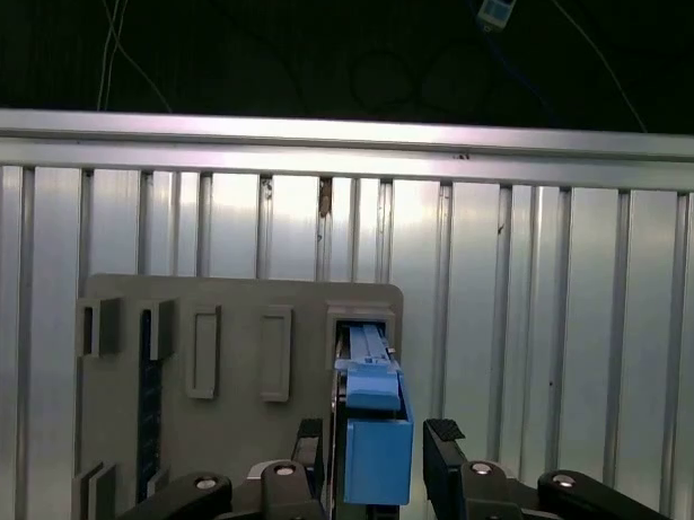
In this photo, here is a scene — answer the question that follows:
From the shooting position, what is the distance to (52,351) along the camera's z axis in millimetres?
299

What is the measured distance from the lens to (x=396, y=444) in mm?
139

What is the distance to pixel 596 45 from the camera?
44.21 inches

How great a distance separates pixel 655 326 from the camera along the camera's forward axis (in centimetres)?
29.9

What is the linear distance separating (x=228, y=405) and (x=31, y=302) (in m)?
0.15

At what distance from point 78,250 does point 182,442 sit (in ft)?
0.48

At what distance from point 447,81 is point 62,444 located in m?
1.10

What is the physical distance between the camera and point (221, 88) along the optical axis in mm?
1131

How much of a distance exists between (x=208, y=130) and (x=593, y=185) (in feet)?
0.85

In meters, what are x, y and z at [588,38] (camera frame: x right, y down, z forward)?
(0.609, -0.558, 1.122)

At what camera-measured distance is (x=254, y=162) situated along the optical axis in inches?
11.72

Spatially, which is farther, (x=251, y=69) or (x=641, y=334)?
(x=251, y=69)

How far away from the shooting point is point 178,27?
1.13 metres

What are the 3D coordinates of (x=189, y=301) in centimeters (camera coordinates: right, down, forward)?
(-10.2, 2.7, 28.8)

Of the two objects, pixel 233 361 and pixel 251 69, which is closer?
pixel 233 361

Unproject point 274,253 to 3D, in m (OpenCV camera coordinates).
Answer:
(-0.048, -0.004, 0.298)

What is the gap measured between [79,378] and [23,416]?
4.8 cm

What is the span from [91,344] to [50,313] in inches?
2.29

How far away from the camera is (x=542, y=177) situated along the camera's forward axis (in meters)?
0.30

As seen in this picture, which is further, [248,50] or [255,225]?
[248,50]

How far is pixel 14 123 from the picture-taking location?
11.65 inches

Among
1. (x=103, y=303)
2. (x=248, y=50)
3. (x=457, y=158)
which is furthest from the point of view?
(x=248, y=50)

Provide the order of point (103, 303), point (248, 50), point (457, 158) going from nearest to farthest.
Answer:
point (103, 303)
point (457, 158)
point (248, 50)
